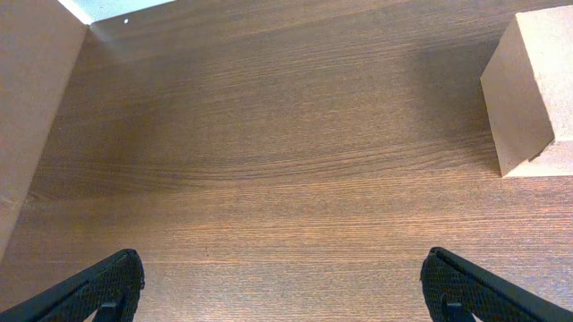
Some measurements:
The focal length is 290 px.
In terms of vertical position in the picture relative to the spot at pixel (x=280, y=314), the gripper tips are further up.
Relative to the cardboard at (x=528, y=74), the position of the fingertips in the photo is lower.
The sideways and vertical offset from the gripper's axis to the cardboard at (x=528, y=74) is 21.3 cm right and 3.0 cm up.
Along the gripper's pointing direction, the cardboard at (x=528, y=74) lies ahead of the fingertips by 19.2 cm.
